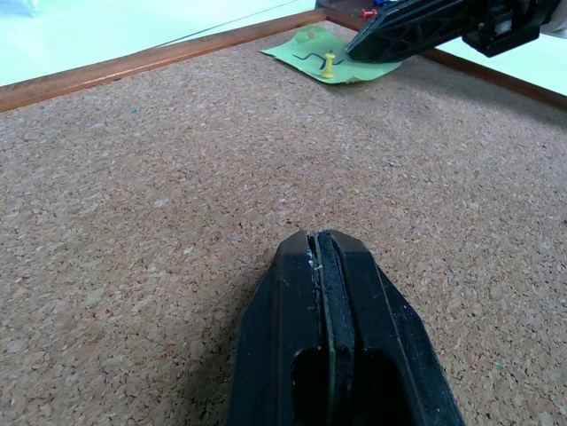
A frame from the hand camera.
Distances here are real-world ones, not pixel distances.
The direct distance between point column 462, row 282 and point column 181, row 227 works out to 9 centimeters.
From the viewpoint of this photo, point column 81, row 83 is 17 centimeters away.
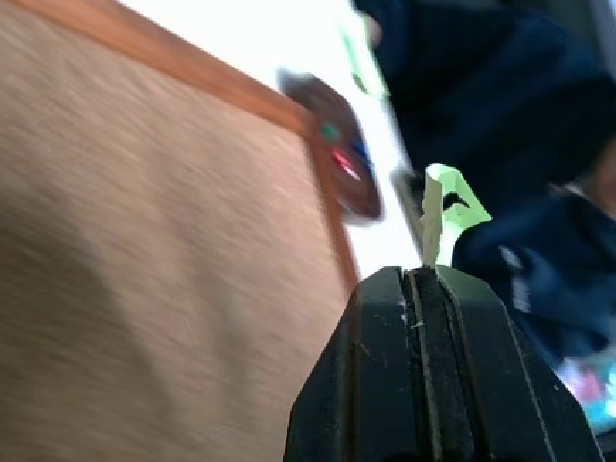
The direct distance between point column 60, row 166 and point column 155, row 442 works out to 7 centimeters.
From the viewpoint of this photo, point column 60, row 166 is 14 centimeters away.
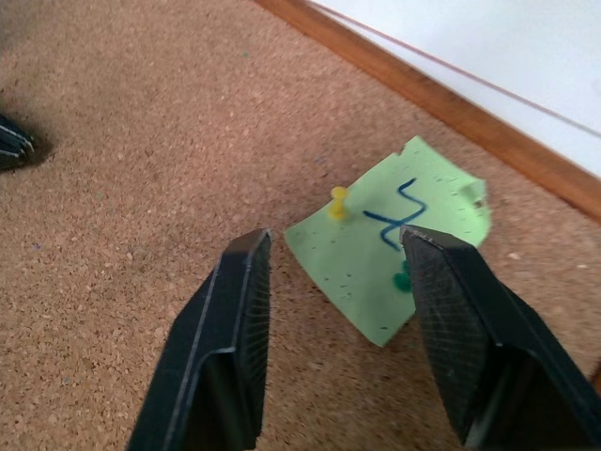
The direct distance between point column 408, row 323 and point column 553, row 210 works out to 8 centimeters.
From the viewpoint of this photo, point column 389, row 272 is 13 centimeters away.
